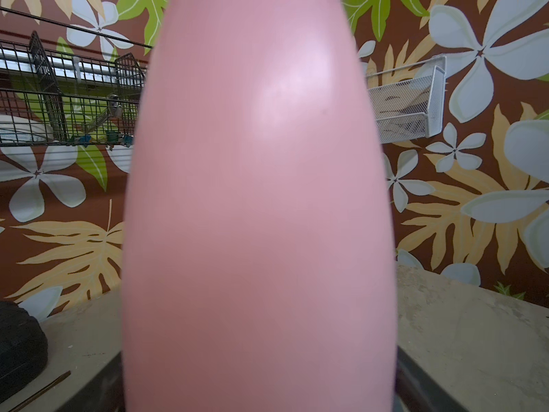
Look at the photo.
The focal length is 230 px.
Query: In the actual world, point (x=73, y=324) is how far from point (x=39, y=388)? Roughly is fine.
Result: About 109 mm.
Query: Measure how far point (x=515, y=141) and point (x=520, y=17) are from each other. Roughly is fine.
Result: About 198 mm.
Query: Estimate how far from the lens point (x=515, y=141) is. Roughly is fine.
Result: About 456 mm.
